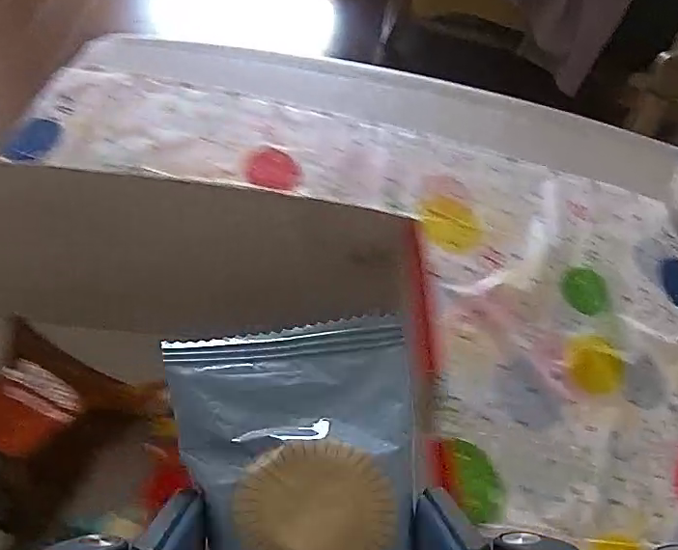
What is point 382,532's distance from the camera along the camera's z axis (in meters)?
0.14

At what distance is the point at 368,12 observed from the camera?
2351 millimetres

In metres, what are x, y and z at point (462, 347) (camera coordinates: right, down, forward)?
(0.074, 0.043, 0.431)

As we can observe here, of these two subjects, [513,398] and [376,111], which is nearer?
[513,398]

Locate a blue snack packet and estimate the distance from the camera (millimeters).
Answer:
(307, 460), 148 millimeters

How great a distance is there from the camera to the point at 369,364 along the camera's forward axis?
6.50 inches

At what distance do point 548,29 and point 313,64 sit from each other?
146.3 centimetres

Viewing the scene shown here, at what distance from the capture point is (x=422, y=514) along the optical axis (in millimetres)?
135

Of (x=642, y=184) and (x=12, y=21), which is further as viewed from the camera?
(x=12, y=21)

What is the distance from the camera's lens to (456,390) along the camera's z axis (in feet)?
1.34

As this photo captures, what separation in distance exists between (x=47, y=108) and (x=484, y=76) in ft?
5.65

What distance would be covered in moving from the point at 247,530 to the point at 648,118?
0.88m

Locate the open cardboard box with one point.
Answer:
(123, 232)

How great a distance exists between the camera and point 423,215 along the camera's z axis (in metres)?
0.50

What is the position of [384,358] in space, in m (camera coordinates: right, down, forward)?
(0.011, 0.019, 0.166)

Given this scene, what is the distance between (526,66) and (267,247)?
1.85 m

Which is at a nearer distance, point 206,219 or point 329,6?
point 206,219

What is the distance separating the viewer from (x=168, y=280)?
35.6cm

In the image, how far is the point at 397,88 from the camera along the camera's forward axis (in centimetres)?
61.1
